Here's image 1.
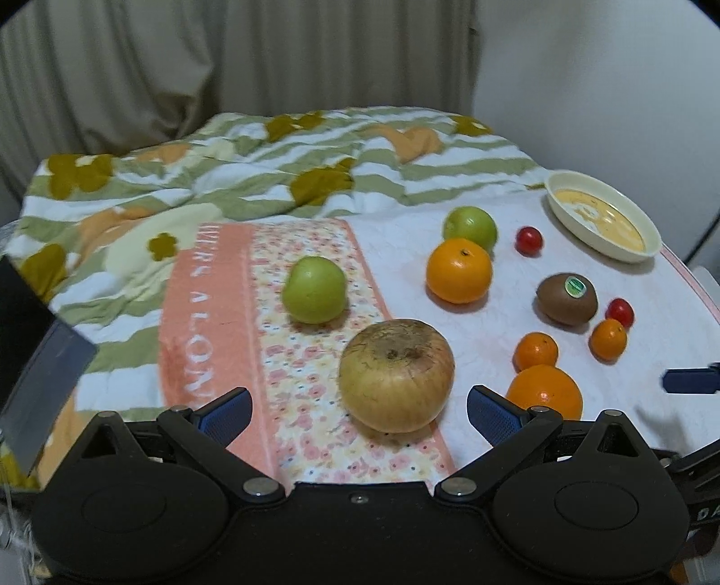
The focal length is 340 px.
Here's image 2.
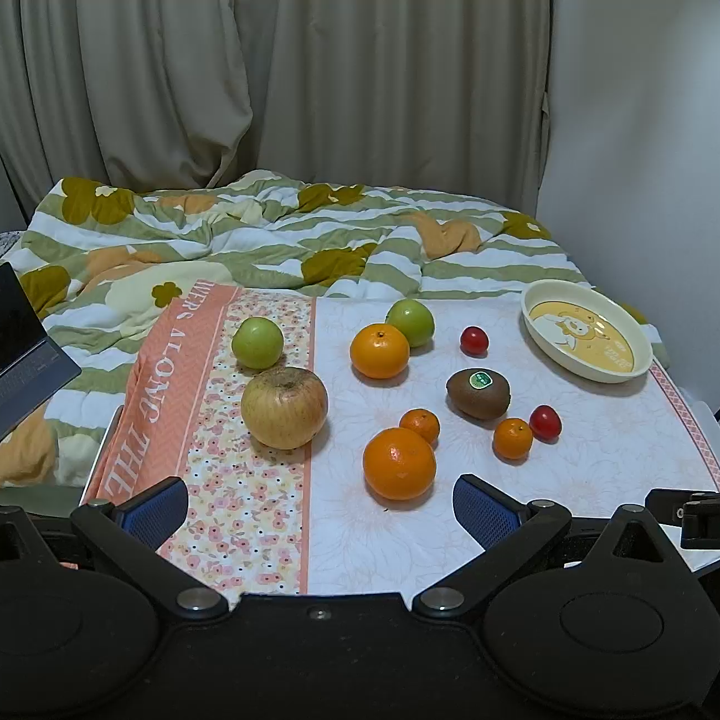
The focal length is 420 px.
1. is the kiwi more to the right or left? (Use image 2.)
Right
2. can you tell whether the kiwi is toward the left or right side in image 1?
Right
